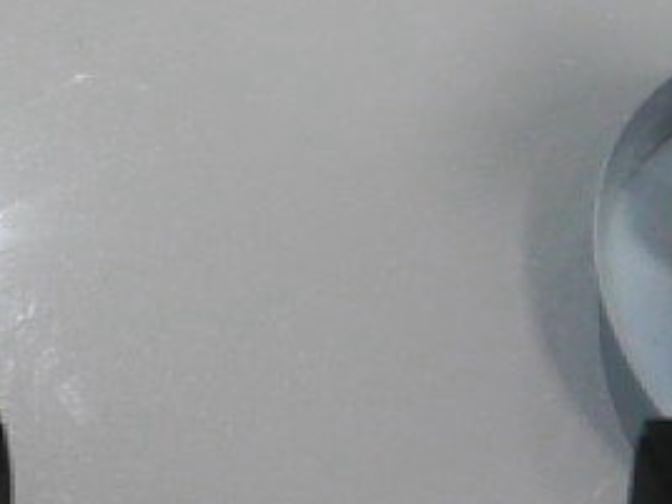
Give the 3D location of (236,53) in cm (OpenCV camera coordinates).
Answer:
(-3.4, -6.8, 42.0)

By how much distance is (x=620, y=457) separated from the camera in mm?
364

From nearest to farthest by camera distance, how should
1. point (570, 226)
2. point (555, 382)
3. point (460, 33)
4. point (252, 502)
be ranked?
1. point (252, 502)
2. point (555, 382)
3. point (570, 226)
4. point (460, 33)

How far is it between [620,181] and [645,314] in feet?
0.157

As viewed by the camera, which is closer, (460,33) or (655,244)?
(655,244)

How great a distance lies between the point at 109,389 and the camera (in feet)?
1.174

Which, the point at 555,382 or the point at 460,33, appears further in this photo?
the point at 460,33

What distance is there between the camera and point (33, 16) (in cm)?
41.8

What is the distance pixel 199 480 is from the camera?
0.348 m

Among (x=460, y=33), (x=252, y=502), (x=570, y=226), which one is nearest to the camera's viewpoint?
(x=252, y=502)

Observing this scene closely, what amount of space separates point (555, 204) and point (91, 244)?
0.493 feet

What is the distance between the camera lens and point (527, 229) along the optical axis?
0.398 m

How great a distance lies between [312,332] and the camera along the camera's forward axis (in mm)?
373

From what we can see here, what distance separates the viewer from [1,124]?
0.396m

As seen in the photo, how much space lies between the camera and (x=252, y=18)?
0.428m

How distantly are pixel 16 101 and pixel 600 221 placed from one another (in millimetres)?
193

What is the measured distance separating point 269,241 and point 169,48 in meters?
0.082

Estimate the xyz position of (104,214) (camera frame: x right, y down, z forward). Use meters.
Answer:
(-0.073, -0.012, 0.385)

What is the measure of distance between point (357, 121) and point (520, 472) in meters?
0.128

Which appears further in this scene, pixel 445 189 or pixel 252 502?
pixel 445 189

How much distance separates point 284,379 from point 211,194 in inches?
2.65

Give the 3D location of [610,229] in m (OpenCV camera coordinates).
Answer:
(0.089, -0.007, 0.398)

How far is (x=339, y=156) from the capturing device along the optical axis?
404 millimetres
